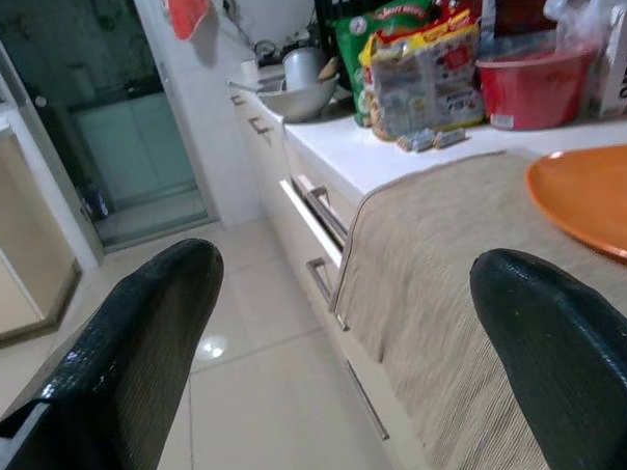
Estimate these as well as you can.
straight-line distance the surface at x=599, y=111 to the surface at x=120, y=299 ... 59 cm.
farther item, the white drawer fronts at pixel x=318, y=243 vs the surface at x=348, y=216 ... The white drawer fronts at pixel x=318, y=243.
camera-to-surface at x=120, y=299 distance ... 7 cm.
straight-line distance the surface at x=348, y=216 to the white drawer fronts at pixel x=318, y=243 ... 21 cm.
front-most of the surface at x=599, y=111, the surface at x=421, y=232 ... The surface at x=421, y=232.
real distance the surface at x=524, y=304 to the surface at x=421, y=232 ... 28 cm.
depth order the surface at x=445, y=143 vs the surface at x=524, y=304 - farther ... The surface at x=445, y=143.
